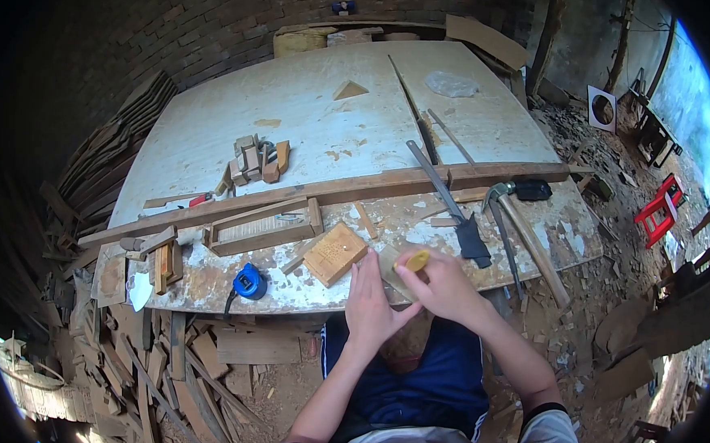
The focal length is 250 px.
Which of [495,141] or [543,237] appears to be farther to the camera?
[495,141]

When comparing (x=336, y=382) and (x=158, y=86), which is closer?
(x=336, y=382)

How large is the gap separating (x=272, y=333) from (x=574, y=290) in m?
1.73

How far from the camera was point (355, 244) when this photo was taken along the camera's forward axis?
45.3 cm

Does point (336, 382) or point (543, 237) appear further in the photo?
point (543, 237)

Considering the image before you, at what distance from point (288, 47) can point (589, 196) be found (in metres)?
2.50

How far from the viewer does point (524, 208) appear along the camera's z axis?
493 mm

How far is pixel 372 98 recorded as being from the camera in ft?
2.48

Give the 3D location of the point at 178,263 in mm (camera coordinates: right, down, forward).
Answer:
(-438, 100, 498)

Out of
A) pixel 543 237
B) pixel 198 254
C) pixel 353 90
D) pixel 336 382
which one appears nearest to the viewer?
pixel 336 382

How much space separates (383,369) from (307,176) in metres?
0.54

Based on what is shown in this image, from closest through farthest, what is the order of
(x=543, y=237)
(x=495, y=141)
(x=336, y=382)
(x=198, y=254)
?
1. (x=336, y=382)
2. (x=543, y=237)
3. (x=198, y=254)
4. (x=495, y=141)

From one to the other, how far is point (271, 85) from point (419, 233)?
0.87m

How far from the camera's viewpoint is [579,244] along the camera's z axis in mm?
423

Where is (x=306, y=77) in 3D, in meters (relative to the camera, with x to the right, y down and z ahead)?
(-0.203, -0.595, 0.891)

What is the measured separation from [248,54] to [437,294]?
2.18 meters

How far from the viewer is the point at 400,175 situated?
50.6 cm

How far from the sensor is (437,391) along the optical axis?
481 mm

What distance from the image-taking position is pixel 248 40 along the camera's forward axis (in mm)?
1452

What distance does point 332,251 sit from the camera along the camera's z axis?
0.45m

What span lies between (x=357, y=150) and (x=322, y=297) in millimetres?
376

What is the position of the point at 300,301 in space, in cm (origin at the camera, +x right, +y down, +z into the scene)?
(-10.5, 15.2, 45.0)

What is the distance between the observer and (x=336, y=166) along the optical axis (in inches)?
23.94
